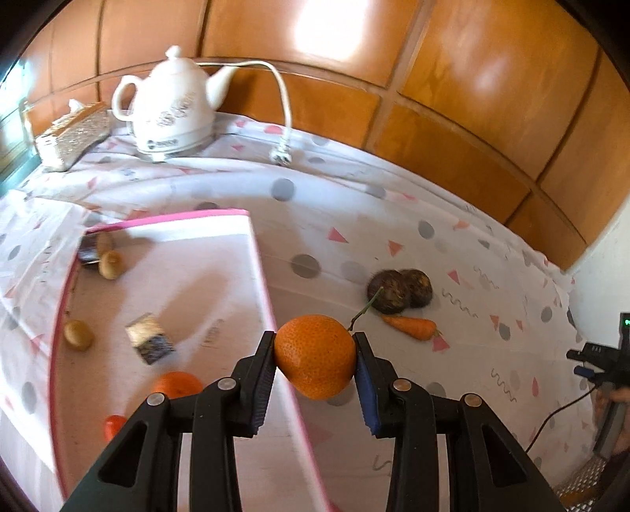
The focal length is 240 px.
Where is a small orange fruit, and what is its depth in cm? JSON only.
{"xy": [314, 349], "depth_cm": 9.5}
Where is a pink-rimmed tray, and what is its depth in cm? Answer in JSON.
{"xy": [193, 265], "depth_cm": 20.4}
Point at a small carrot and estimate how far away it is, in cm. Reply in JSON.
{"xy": [423, 329], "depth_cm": 21.3}
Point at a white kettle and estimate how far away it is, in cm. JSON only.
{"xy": [178, 100], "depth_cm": 24.6}
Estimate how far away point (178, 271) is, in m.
0.197
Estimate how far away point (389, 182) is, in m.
0.385
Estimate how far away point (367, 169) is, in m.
0.392
